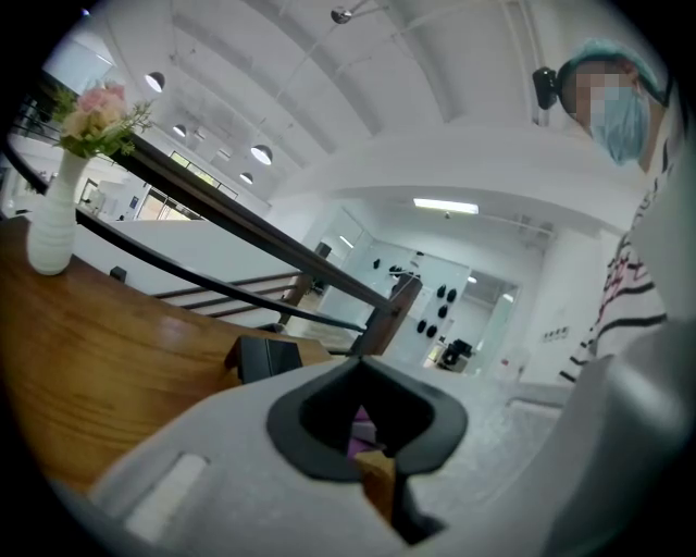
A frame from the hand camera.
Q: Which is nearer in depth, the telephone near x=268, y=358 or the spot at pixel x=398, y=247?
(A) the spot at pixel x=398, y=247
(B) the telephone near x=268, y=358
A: (B) the telephone near x=268, y=358
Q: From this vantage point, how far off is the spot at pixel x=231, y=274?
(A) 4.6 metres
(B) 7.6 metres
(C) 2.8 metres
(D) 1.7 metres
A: (D) 1.7 metres
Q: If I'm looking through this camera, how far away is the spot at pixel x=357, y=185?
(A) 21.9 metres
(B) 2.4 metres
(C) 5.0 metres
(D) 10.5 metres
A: (B) 2.4 metres
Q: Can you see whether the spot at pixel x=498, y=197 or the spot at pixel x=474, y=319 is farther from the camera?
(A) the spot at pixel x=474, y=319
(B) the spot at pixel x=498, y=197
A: (A) the spot at pixel x=474, y=319
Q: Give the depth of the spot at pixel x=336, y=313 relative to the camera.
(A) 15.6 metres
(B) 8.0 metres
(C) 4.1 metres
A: (C) 4.1 metres
